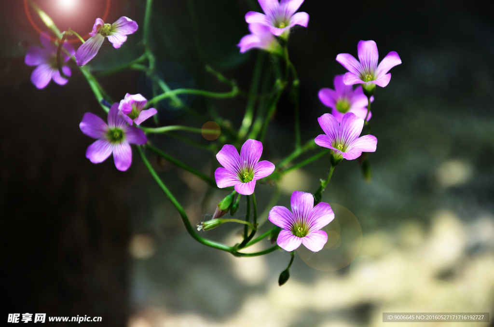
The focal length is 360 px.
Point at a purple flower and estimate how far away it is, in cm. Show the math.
Location: (111, 138)
Endpoints: (82, 116), (131, 154)
Size in pixels = √((131 - 82)² + (154 - 116)²) = 62 px
Real size ≈ 1.7 cm
Distance = focal length × real size / size in pixels = 360 × 1.7 / 62 = 9.9 cm
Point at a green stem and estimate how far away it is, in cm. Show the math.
Location: (183, 211)
Endpoints: (136, 146), (234, 254)
Size in pixels = √((234 - 136)² + (254 - 146)²) = 146 px
Real size ≈ 4.1 cm
Distance = focal length × real size / size in pixels = 360 × 4.1 / 146 = 10.1 cm
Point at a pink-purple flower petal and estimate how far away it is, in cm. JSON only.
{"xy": [368, 55], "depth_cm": 9.5}
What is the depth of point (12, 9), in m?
0.126
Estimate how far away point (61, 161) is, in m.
0.148
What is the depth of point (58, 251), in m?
0.144
